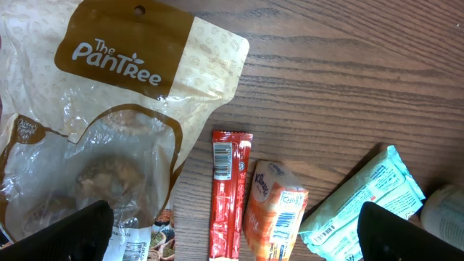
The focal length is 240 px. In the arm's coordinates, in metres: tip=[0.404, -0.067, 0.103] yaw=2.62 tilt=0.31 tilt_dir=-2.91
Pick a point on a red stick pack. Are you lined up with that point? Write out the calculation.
Red stick pack: at (230, 142)
Going straight down, the gripper lands at: (201, 140)
Error right in the picture ~ 0.024 m
Error up in the picture ~ -0.001 m
Picture right, in the arm's axes = (cos(yaw), sin(yaw)) = (cos(2.62), sin(2.62)) = (-0.867, 0.498)
Picture up, in the arm's axes = (-sin(yaw), cos(yaw)) = (-0.498, -0.867)
Move = error right * picture right + error up * picture up = 0.024 * (-0.867, 0.498) + (-0.001) * (-0.498, -0.867) = (-0.020, 0.013) m
Target = tip + move = (0.404, -0.067) + (-0.020, 0.013) = (0.384, -0.054) m
Distance to move = sqrt((-0.020)**2 + 0.013**2) = 0.024 m
Lined up (within 0.02 m)? 0.024 >= 0.02, so no
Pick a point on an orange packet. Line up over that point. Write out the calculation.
Orange packet: at (278, 201)
Going straight down, the gripper lands at: (201, 140)
Error right in the picture ~ 0.049 m
Error up in the picture ~ -0.035 m
Picture right, in the arm's axes = (cos(yaw), sin(yaw)) = (cos(2.62), sin(2.62)) = (-0.867, 0.498)
Picture up, in the arm's axes = (-sin(yaw), cos(yaw)) = (-0.498, -0.867)
Move = error right * picture right + error up * picture up = 0.049 * (-0.867, 0.498) + (-0.035) * (-0.498, -0.867) = (-0.025, 0.055) m
Target = tip + move = (0.404, -0.067) + (-0.025, 0.055) = (0.379, -0.012) m
Distance to move = sqrt((-0.025)**2 + 0.055**2) = 0.060 m
Lined up already (within 0.02 m)? 0.060 >= 0.02, so no
